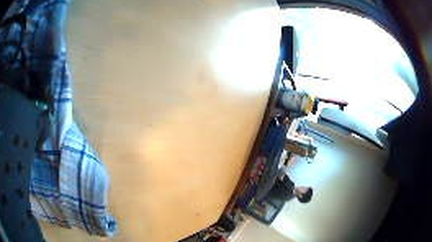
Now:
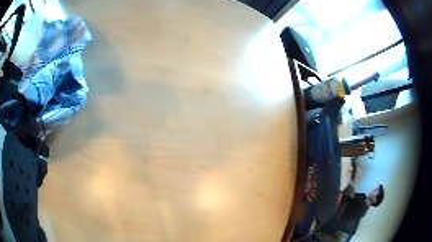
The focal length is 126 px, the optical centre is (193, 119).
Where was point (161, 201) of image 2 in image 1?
[150, 202]
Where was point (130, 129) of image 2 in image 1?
[124, 134]
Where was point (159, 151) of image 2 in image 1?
[155, 158]
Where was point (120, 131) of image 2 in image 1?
[112, 135]
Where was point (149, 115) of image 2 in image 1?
[149, 119]
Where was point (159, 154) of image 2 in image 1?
[155, 161]
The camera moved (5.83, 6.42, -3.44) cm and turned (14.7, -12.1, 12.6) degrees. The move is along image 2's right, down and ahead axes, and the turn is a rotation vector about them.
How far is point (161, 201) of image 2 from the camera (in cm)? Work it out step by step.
Same point in image 1: (150, 202)
Lens distortion: too large to triangulate
Depth: about 19.7 cm
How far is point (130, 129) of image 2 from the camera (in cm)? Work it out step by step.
Same point in image 1: (124, 134)
Lens distortion: too large to triangulate
Depth: about 20.4 cm
